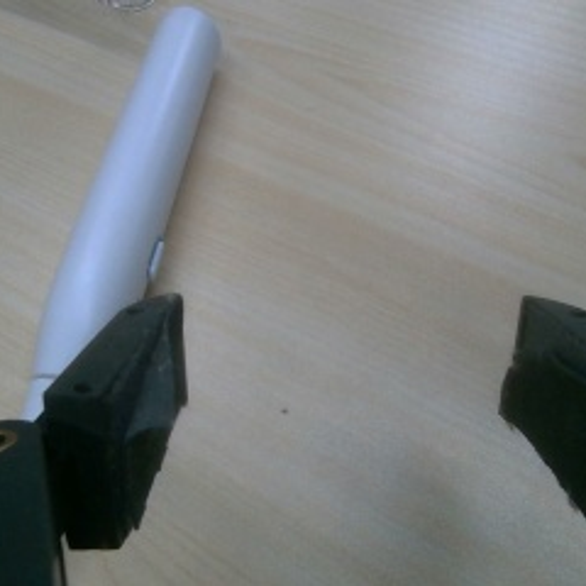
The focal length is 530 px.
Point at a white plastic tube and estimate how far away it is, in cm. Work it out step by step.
Position in the image: (115, 250)
Edge pixels: (84, 203), (161, 233)
Size in pixels = sqrt((161 - 84)**2 + (233 - 203)**2) = 83 px
True size ~ 2.3 cm
Distance from the camera = focal length * true size / size in pixels = 530 * 2.3 / 83 = 14.7 cm
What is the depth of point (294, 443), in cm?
13.7
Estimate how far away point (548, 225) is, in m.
0.174
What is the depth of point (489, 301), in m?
0.159
